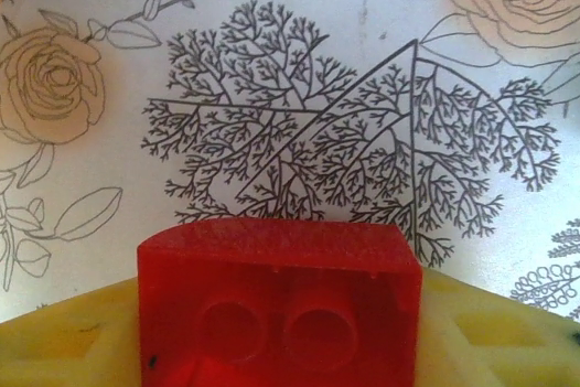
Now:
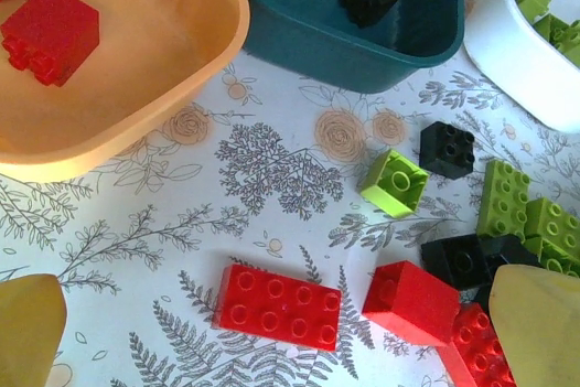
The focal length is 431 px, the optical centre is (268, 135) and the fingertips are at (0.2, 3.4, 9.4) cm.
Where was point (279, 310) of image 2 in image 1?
out of view
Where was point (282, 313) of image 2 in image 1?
out of view
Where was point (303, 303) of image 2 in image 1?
out of view
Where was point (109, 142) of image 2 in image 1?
out of view
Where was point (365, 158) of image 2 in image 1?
out of view
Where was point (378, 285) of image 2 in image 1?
out of view
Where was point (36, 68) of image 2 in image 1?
out of view
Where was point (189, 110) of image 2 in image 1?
[42, 41]
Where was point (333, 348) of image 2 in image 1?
out of view
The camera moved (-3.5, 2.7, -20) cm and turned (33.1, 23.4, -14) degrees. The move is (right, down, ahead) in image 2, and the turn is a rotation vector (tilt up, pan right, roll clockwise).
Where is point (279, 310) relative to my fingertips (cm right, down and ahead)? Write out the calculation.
In image 1: out of view, so can't triangulate
Depth by eye ≈ 22.0 cm
Right of the camera = (x − centre x) × depth / focal length = (279 − 268) × 22.0 / 431 = 0.6 cm
Down from the camera = (y − centre y) × depth / focal length = (310 − 135) × 22.0 / 431 = 8.9 cm
From the fingertips = (right, down, depth) − fingertips = (0.6, 8.9, 22.0) − (0.2, 3.4, 9.4) = (0.4, 5.5, 12.6) cm
Between the fingers? no
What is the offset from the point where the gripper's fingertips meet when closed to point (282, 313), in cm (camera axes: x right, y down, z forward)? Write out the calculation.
In image 1: out of view, so can't triangulate
Depth by eye ≈ 22.0 cm
Right of the camera = (x − centre x) × depth / focal length = (282 − 268) × 22.0 / 431 = 0.7 cm
Down from the camera = (y − centre y) × depth / focal length = (313 − 135) × 22.0 / 431 = 9.1 cm
From the fingertips = (right, down, depth) − fingertips = (0.7, 9.1, 22.0) − (0.2, 3.4, 9.4) = (0.5, 5.7, 12.6) cm
Between the fingers? no
